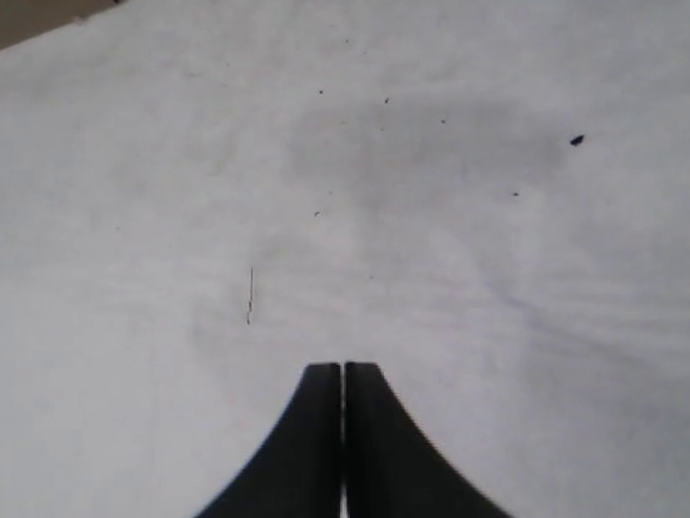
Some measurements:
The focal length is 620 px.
(1) What's the distance to the spot at pixel [629, 249] from the camera position?
Solution: 7.1 inches
(2) Can you measure the spot at pixel [396, 498] to the spot at pixel [675, 233]?
Solution: 5.4 inches
(3) Can you tell how far the spot at pixel [396, 498] is from the camera?
Solution: 2.9 inches
(4) What's the distance to the spot at pixel [403, 489] from the camera position?
Solution: 3.0 inches
(5) The spot at pixel [675, 233] — depth?
Solution: 6.9 inches
(6) Which is nearest the camera out of the spot at pixel [188, 436] and the spot at pixel [395, 159]?
Solution: the spot at pixel [395, 159]
(7) Say the depth of the spot at pixel [66, 380].
Solution: 11.6 inches
